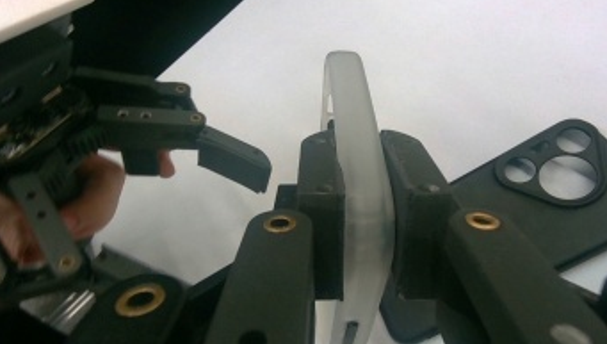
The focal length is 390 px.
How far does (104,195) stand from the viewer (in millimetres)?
219

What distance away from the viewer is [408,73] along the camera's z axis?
0.321m

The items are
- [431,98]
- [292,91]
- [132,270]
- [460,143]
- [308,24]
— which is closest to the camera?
[132,270]

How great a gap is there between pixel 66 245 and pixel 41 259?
13 mm

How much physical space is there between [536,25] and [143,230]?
1.247 feet

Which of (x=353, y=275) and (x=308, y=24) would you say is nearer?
(x=353, y=275)

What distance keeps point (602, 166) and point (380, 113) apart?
158 mm

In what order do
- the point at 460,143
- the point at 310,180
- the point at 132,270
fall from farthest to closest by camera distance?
the point at 460,143, the point at 132,270, the point at 310,180

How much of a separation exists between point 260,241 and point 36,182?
0.138 metres

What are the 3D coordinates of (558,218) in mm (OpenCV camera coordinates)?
(140, 26, 203)

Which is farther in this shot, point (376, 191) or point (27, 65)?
point (27, 65)

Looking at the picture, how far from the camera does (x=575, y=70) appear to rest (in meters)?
0.252

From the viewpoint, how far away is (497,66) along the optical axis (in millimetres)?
284

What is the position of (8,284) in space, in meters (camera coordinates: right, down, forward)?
(-0.103, 0.039, 0.142)

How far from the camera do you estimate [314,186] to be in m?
0.080

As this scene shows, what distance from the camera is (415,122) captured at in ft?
0.961

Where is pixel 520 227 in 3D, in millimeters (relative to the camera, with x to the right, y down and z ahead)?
(123, 31, 210)

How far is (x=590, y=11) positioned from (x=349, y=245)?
12.02 inches

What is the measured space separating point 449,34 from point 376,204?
0.288 meters

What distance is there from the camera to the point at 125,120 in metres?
0.190

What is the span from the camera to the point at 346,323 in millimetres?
97

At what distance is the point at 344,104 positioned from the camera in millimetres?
113

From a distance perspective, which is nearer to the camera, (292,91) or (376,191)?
(376,191)
